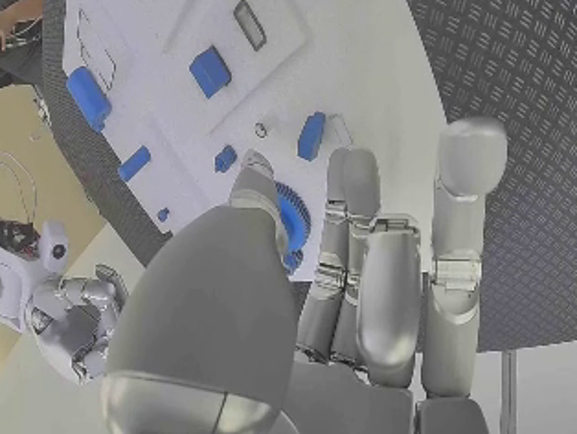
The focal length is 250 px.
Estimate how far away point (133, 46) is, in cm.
18.3
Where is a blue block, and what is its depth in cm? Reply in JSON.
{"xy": [208, 68], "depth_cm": 14.0}
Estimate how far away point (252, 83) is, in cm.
14.9
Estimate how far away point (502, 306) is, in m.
0.160
